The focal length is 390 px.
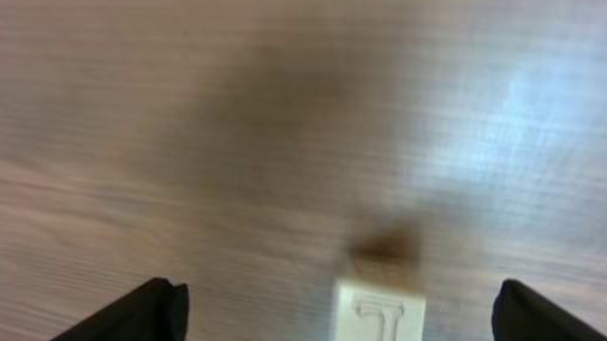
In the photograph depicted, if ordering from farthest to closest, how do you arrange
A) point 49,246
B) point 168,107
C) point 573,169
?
point 49,246 > point 168,107 > point 573,169

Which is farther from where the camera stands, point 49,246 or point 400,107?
point 49,246

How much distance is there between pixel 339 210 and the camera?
0.554 feet

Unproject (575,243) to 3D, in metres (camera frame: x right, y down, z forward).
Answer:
(0.107, 0.029, 0.147)

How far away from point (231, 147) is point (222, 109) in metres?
0.017

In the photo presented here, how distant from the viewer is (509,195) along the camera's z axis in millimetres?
151

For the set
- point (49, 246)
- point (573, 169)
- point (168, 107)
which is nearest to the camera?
point (573, 169)

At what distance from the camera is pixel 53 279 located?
0.682 ft

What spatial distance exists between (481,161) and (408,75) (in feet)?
0.150

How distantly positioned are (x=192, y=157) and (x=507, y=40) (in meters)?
0.142

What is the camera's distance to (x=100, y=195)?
0.644 ft

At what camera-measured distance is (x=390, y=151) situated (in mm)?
161

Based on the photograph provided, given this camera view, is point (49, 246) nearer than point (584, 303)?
No

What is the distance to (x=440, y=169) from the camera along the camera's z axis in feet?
0.514

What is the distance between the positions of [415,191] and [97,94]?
15.5 cm

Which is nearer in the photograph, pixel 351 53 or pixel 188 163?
pixel 351 53

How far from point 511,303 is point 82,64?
0.204 m

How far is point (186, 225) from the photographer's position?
0.611ft

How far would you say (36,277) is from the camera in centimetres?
21.0

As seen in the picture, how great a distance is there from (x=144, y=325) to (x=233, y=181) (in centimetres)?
10.0

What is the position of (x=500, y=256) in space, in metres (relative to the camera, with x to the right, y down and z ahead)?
(0.080, 0.035, 0.154)

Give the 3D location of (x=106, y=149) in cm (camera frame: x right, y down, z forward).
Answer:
(-9.5, -1.0, 19.3)

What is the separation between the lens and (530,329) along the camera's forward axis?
2.98 inches
